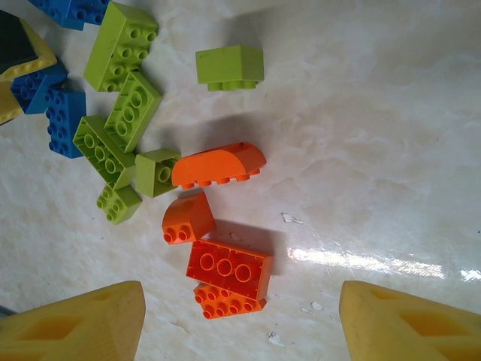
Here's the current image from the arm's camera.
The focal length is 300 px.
- Ranking the objects by how close they appear to the image's bottom edge, closest first, does the green brick near (128, 31) rank above the orange lego near (239, 161)?
- no
- Imagine showing someone this image flipped left-to-right; which object would they see farther right, the orange lego near (239, 161) or the green brick near (128, 31)?
- the green brick
- If someone who confuses left with right were asked to point at the object on the left here, which would they point at, the green brick near (128, 31) or the orange lego near (239, 161)?
- the orange lego
